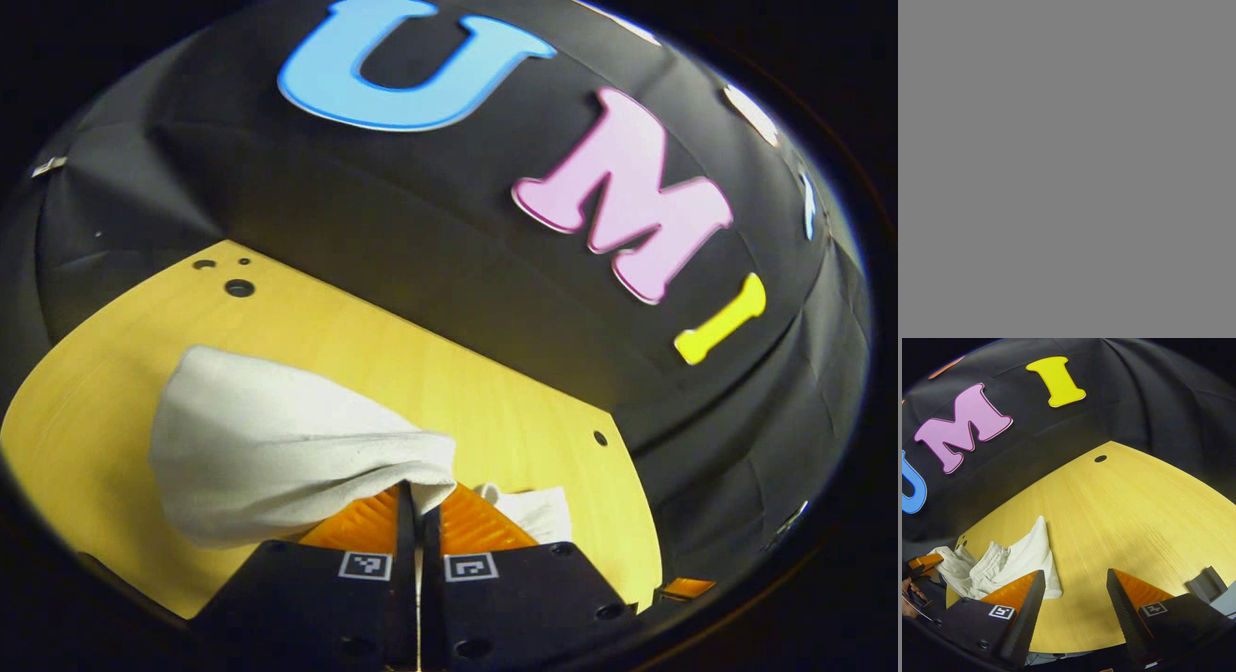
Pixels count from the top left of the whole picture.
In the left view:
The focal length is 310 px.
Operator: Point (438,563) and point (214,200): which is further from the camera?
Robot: point (214,200)
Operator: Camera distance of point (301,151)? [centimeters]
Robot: ~32.0 centimeters
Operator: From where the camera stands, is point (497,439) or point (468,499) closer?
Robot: point (468,499)
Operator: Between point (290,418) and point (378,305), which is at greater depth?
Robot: point (378,305)
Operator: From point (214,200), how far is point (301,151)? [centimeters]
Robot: ~25.5 centimeters
